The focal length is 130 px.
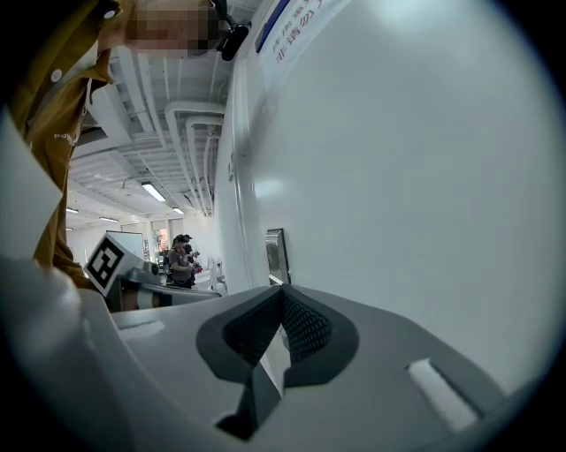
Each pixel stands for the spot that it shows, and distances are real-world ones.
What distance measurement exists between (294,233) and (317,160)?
11.6 centimetres

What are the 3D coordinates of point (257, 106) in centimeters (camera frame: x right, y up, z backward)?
(-7.0, 31.6, -28.7)

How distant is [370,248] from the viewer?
10.6 cm

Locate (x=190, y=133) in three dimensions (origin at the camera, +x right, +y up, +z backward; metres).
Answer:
(-0.939, 0.910, -1.031)

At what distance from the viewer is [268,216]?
0.967ft

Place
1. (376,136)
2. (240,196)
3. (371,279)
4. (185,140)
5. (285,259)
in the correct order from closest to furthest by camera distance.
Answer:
(376,136) < (371,279) < (285,259) < (240,196) < (185,140)

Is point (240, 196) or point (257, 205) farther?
point (240, 196)

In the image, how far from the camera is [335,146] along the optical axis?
0.123m

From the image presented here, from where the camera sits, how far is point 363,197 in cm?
10.7

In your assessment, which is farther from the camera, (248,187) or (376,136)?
(248,187)

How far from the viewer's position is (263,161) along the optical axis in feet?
0.947

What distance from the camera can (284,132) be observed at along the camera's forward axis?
0.658 feet

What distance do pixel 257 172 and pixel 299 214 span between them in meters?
0.193

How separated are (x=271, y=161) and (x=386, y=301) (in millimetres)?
279

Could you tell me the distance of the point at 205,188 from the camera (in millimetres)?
2538

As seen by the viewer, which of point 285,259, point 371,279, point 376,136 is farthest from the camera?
point 285,259

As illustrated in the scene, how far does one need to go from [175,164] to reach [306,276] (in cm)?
263.7

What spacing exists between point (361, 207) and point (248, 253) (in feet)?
1.215

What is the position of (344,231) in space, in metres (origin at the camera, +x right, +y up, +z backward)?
(0.062, -0.008, -0.130)

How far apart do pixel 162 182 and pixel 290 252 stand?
10.525 feet

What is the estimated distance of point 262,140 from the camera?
28.3 cm

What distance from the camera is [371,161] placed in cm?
9.4
